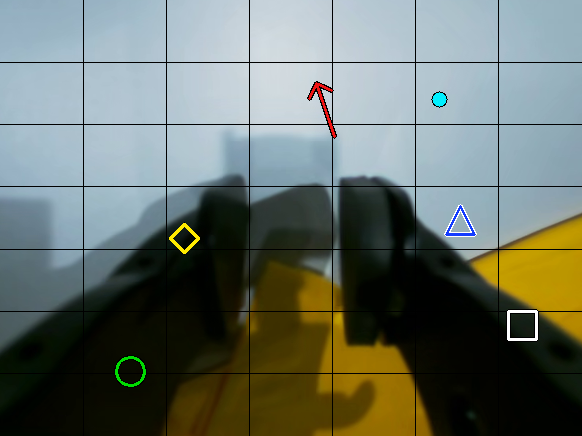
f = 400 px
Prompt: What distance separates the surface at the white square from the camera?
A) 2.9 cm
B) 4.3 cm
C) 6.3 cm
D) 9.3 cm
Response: C

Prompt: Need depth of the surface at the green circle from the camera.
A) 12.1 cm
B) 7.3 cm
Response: B

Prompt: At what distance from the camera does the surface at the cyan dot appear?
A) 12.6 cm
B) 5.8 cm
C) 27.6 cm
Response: A

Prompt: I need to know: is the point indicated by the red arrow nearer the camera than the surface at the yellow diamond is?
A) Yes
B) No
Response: B

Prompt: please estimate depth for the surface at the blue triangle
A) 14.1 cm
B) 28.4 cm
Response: A

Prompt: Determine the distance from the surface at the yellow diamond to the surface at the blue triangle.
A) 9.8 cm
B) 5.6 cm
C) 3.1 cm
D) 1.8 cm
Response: A

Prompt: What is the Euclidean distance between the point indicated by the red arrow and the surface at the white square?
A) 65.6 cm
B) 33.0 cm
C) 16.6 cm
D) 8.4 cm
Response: D

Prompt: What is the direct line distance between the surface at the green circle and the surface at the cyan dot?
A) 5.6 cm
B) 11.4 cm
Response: B

